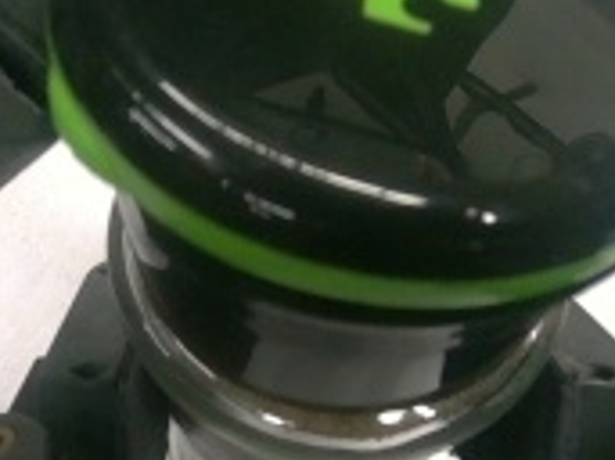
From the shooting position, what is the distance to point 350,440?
0.184ft

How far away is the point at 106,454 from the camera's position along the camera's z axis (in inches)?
2.50

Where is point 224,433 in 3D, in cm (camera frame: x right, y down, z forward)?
(-0.6, 1.6, 5.9)

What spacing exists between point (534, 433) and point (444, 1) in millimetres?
50

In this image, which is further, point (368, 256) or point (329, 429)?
point (329, 429)

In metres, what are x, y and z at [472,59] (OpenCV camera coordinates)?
(0.008, -0.008, 0.039)

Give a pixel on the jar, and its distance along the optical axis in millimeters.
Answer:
(300, 433), 55 millimeters

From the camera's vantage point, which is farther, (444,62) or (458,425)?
(458,425)

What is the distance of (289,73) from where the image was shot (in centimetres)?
3.8

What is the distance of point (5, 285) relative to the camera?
15.2cm

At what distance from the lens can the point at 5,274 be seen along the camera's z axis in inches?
6.03

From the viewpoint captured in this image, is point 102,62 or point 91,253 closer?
point 102,62

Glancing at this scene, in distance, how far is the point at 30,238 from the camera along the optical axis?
0.517ft

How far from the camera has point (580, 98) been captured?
3.9 cm

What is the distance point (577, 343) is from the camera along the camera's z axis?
0.256 feet
